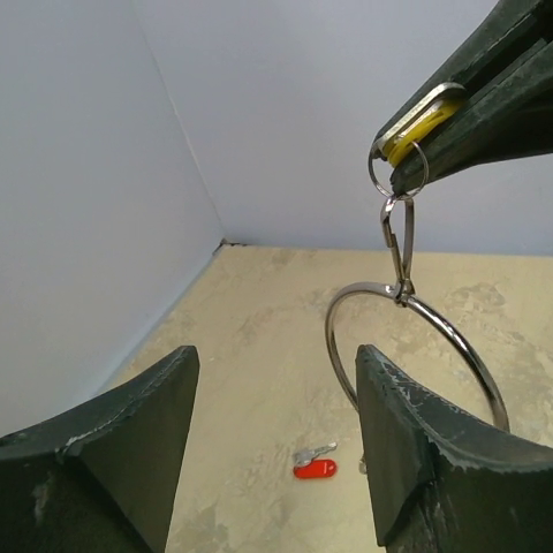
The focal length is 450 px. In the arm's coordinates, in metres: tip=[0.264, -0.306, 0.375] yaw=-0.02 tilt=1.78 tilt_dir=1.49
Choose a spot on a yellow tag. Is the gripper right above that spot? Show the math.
Yellow tag: at (433, 119)
Spot straight below the gripper: below the image
Gap right in the image ≈ 0.060 m
Gap up in the image ≈ 0.010 m
Image right, in the arm's axes = (cos(yaw), sin(yaw)) = (cos(-0.02), sin(-0.02)) = (1.000, -0.020)
Image up, in the arm's axes = (-sin(yaw), cos(yaw)) = (0.020, 1.000)
Move = gap right × image right + gap up × image up = 0.060 × (1.000, -0.020) + 0.010 × (0.020, 1.000) = (0.060, 0.009) m
Goal = tip + move = (0.264, -0.306) + (0.060, 0.009) = (0.324, -0.297) m
Distance to move = √(0.060² + 0.009²) = 0.061 m
Lined up (within 0.02 m)? 0.061 ≥ 0.02, so no
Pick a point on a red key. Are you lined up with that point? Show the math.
Red key: at (317, 468)
Spot straight below the gripper: below the image
Gap right in the image ≈ -0.063 m
Gap up in the image ≈ 0.178 m
Image right, in the arm's axes = (cos(yaw), sin(yaw)) = (cos(-0.02), sin(-0.02)) = (1.000, -0.020)
Image up, in the arm's axes = (-sin(yaw), cos(yaw)) = (0.020, 1.000)
Move = gap right × image right + gap up × image up = -0.063 × (1.000, -0.020) + 0.178 × (0.020, 1.000) = (-0.059, 0.179) m
Goal = tip + move = (0.264, -0.306) + (-0.059, 0.179) = (0.205, -0.127) m
Distance to move = √((-0.059)² + 0.179²) = 0.188 m
Lined up (within 0.02 m)? 0.188 ≥ 0.02, so no
